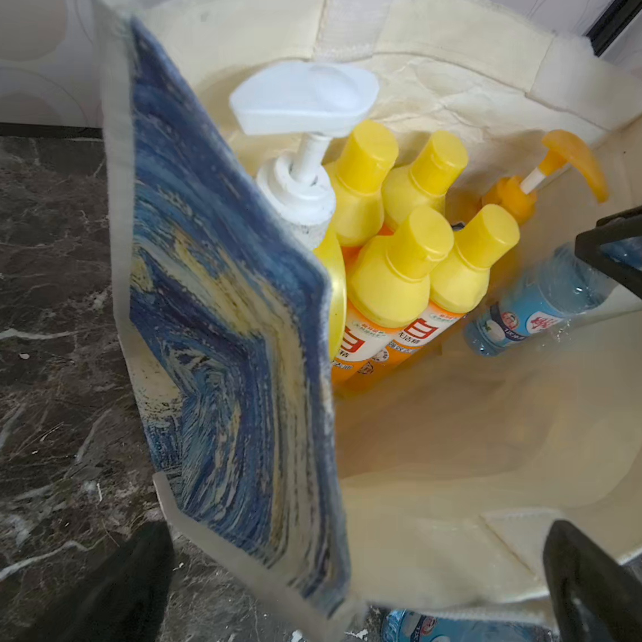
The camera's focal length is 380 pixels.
- Find the gripper displacement, left-right and up-down in the camera view, that aligns it with the dish soap located at x=397, y=260. No need to be exact. Say it as you would aloud.
- Right by two centimetres, up by three centimetres
- Which of the white pump and the bag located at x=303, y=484 sits nearer to my fingertips?
- The bag
- After a 30 centimetres push forward along its pointing axis, is the end effector still shy of the dish soap located at x=397, y=260? (yes/no)
- No
